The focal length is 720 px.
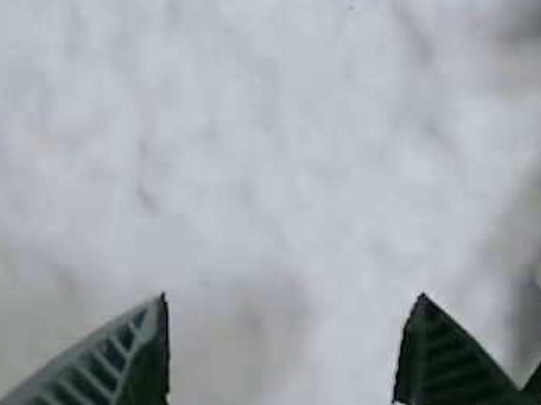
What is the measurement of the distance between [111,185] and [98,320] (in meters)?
0.030

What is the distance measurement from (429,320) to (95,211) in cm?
7.9

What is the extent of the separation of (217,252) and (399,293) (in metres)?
0.039

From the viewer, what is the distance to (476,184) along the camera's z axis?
0.501 feet

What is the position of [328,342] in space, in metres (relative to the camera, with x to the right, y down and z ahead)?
(0.012, 0.029, 0.151)

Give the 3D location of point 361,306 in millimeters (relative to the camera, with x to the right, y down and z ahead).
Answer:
(18, 21, 151)

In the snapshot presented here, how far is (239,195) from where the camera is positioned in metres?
0.157

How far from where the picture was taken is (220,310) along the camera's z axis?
15.4 centimetres

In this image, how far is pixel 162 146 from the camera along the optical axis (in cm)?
16.1

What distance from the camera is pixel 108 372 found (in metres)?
0.104

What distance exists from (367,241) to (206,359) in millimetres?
42

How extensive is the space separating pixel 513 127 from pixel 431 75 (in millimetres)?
20

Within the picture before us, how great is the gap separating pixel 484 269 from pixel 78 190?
0.291 ft

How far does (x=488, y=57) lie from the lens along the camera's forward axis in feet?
0.513

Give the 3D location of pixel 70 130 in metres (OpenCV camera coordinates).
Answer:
(-0.047, -0.017, 0.165)

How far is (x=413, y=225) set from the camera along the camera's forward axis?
0.153 metres

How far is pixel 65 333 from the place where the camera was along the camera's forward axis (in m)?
0.157

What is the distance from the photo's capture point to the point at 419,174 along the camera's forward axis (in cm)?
15.4
